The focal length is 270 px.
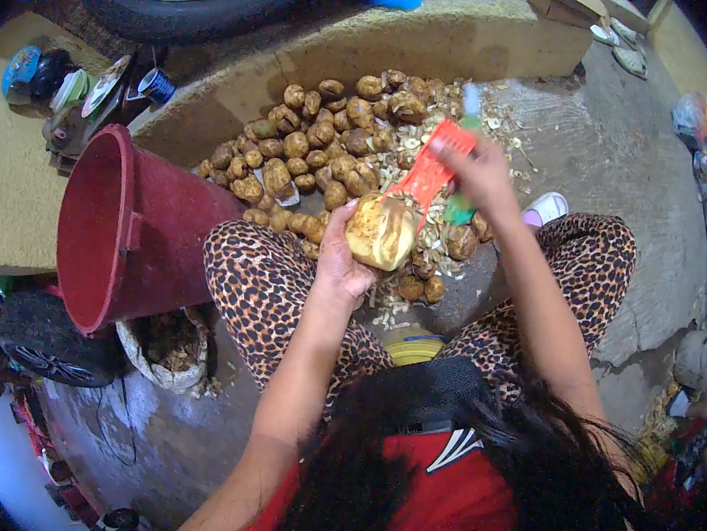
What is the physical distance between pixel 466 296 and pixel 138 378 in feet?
4.746

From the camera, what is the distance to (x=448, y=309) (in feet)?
2.396

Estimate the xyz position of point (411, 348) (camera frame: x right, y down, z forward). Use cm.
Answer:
(10.3, 14.8, 46.3)

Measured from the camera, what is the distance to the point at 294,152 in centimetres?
71.0

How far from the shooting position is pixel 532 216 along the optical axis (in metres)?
0.601

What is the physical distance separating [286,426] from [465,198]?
33.8 cm

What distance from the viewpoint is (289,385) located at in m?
0.296

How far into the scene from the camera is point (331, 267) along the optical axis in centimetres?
31.0

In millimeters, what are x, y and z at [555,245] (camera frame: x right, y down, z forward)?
(323, -31, 349)

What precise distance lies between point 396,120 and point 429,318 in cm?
56.1

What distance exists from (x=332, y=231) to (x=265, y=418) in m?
0.243

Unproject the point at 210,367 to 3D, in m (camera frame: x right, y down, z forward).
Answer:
(-0.504, 0.362, 0.822)

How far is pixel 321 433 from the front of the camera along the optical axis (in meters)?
0.244

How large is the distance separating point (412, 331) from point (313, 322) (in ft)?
1.657

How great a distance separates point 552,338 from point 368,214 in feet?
0.803

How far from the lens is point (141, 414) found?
35.15 inches

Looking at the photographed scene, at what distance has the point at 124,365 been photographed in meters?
0.979

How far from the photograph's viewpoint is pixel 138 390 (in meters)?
0.908
